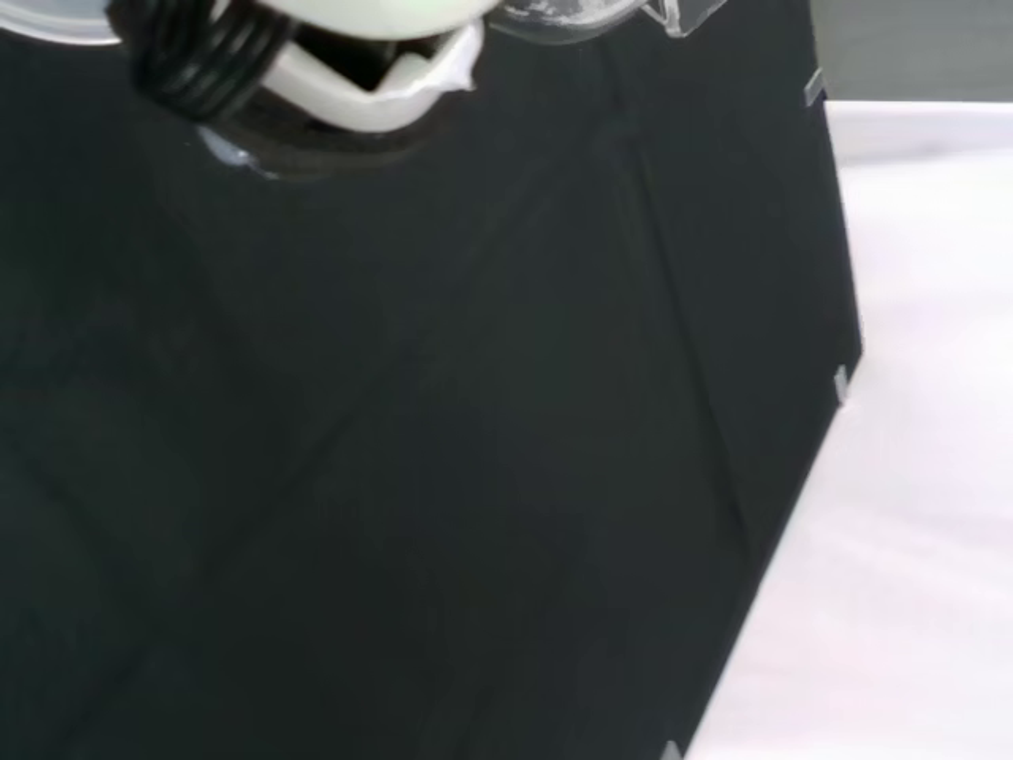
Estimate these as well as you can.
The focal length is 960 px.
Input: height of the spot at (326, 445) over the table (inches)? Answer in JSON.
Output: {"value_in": 0.0}
